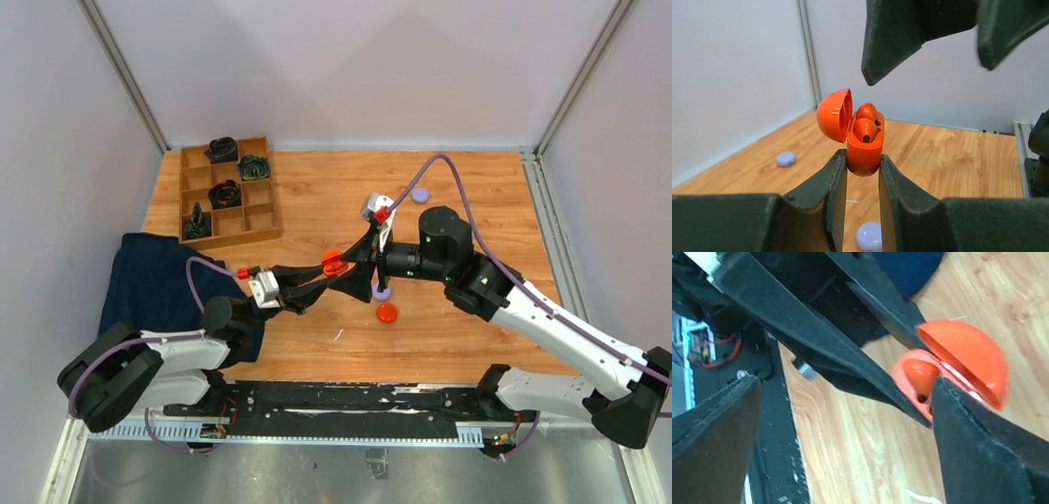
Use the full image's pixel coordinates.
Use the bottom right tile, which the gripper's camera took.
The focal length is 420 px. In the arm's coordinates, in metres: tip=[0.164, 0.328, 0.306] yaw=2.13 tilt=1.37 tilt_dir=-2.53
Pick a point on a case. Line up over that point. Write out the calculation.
Case: at (958, 361)
Spot straight below the gripper: (926, 495)
Error right in the image ≈ 0.040 m
Error up in the image ≈ 0.014 m
Image right, in the arm's axes = (cos(yaw), sin(yaw)) = (cos(2.13), sin(2.13)) = (-0.531, 0.848)
Image up, in the arm's axes = (-sin(yaw), cos(yaw)) = (-0.848, -0.531)
Move = error right × image right + error up × image up = 0.040 × (-0.531, 0.848) + 0.014 × (-0.848, -0.531) = (-0.033, 0.026) m
Goal = tip + move = (0.164, 0.328) + (-0.033, 0.026) = (0.131, 0.354) m
Distance to move = √((-0.033)² + 0.026²) = 0.042 m
Lined up to begin with (within 0.02 m)? 0.042 ≥ 0.02, so no
